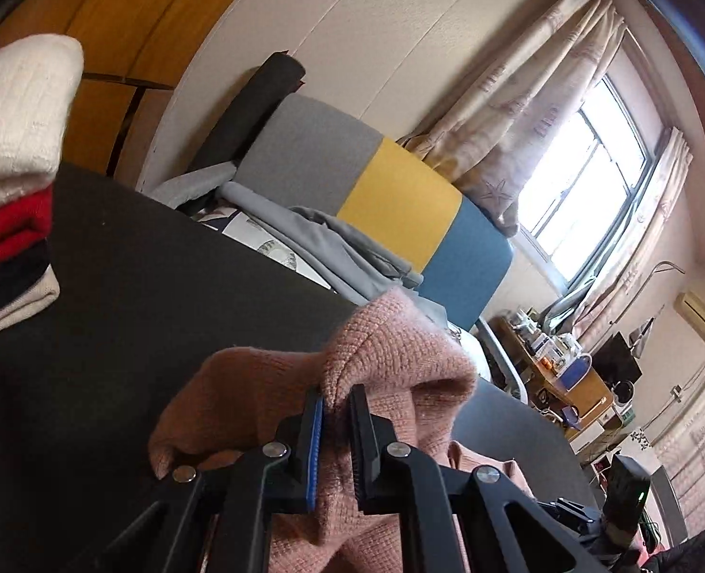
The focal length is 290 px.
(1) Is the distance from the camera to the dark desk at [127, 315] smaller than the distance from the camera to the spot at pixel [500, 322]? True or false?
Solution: True
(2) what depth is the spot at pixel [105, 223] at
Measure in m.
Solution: Close to 0.299 m.
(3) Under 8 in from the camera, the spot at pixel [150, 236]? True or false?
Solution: False
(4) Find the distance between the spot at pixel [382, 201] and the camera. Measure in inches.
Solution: 39.3 in from the camera.
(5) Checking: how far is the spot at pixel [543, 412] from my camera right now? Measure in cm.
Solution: Maybe 128.1 cm.
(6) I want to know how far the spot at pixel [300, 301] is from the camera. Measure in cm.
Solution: Estimated at 44.4 cm.
